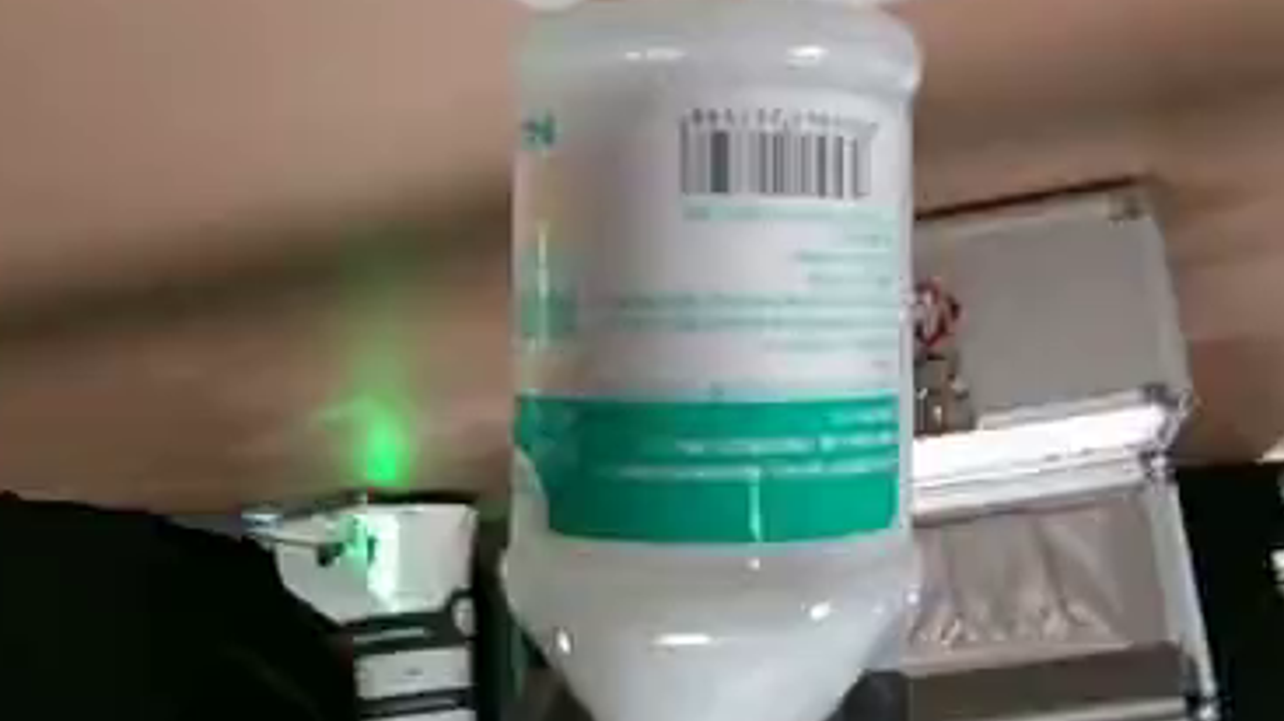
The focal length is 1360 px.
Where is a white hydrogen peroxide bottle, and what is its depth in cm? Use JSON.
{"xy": [711, 565], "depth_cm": 12.8}
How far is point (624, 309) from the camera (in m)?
0.132
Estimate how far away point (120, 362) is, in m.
0.796
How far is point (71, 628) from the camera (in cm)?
112.2
